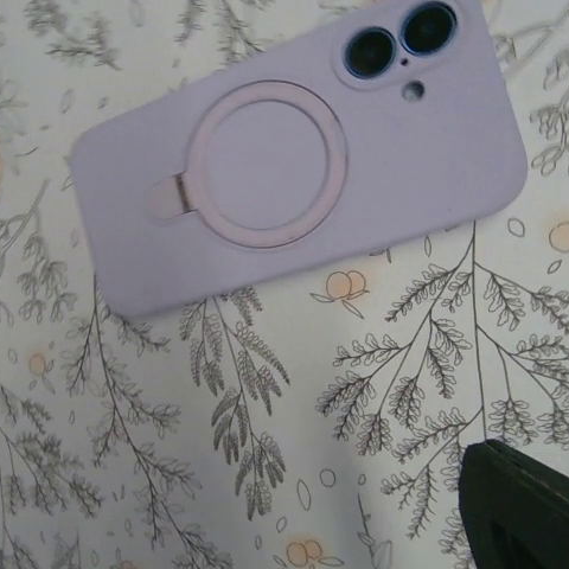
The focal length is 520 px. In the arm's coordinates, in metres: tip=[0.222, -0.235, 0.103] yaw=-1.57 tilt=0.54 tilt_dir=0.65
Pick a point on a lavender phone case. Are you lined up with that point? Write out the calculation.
Lavender phone case: at (281, 168)
Going straight down, the gripper lands at: (313, 373)
Gap right in the image: about -0.008 m
Gap up in the image: about 0.072 m
Image right, in the arm's axes = (cos(yaw), sin(yaw)) = (cos(-1.57), sin(-1.57)) = (0.001, -1.000)
Image up, in the arm's axes = (-sin(yaw), cos(yaw)) = (1.000, 0.001)
Move = gap right * image right + gap up * image up = -0.008 * (0.001, -1.000) + 0.072 * (1.000, 0.001) = (0.072, 0.008) m
New position = tip + move = (0.222, -0.235) + (0.072, 0.008) = (0.294, -0.227) m
Distance to move = sqrt(0.072^2 + 0.008^2) = 0.072 m
Lined up (within 0.02 m)? 0.072 >= 0.02, so no
